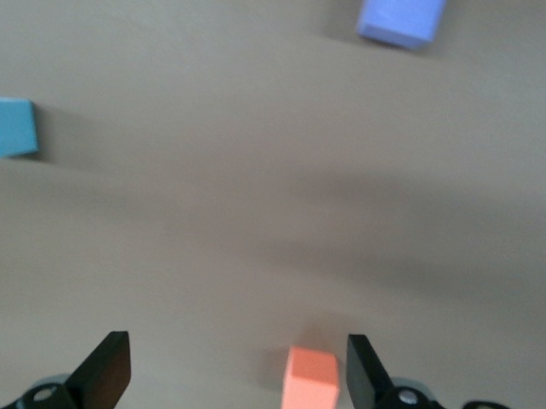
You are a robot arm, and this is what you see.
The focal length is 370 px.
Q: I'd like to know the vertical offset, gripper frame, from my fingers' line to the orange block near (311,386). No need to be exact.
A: 8 in down
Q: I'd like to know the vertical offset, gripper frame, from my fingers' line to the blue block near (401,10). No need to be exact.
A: 8 in up
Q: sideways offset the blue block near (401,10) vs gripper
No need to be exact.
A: 5 in right
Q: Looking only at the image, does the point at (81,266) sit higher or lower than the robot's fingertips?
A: Higher
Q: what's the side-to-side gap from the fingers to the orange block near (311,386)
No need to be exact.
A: 3 in right
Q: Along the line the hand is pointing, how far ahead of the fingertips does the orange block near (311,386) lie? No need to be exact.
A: Approximately 10 in
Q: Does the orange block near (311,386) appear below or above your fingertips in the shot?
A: Below
